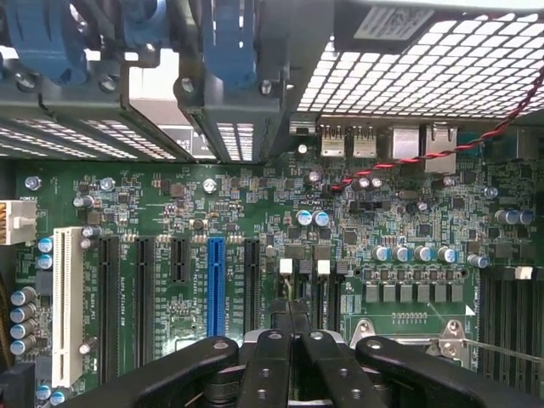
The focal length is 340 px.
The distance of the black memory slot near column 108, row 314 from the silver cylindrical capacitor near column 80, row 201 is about 6.5 centimeters.
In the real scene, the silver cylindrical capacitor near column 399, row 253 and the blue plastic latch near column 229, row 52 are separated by 15.8 centimeters, point to point.
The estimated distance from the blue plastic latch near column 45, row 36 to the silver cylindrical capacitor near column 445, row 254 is 20.6 centimeters.
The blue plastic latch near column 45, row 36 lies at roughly 7.1 centimeters from the camera.
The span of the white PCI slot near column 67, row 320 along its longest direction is 8.6 centimeters.
